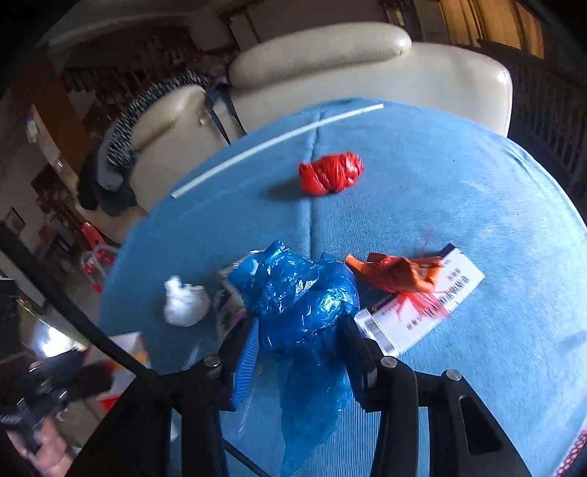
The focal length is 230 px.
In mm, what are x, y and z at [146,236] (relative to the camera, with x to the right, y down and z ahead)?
(-310, -44, 390)

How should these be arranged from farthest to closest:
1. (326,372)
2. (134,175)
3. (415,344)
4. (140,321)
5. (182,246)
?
(134,175), (182,246), (140,321), (415,344), (326,372)

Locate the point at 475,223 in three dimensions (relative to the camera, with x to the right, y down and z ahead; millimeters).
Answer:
(194, -38, 188)

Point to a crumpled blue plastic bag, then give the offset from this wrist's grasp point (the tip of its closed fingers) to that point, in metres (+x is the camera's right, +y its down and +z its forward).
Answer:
(297, 294), offset (-0.001, -0.019, -0.017)

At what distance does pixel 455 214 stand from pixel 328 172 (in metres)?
0.157

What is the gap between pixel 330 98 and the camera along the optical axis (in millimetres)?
509

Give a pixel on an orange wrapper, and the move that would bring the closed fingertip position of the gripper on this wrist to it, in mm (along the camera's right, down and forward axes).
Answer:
(396, 272), offset (68, -27, 16)

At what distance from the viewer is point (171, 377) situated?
6.7cm

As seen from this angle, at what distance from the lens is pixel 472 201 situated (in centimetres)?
20.4

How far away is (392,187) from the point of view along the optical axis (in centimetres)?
25.6

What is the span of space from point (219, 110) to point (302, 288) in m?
0.714

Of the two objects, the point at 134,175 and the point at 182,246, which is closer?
the point at 182,246

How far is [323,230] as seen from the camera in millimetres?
247

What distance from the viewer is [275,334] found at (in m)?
0.106

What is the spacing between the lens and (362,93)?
478 millimetres

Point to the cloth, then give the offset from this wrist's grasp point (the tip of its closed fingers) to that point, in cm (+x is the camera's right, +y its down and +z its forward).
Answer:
(459,184), offset (20.9, -13.3, 9.7)

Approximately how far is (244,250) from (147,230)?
298 mm

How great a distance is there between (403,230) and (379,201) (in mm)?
53

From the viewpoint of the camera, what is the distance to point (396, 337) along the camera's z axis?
14.2cm

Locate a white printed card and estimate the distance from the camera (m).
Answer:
(422, 308), 0.146 m

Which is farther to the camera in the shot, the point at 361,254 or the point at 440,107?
the point at 440,107
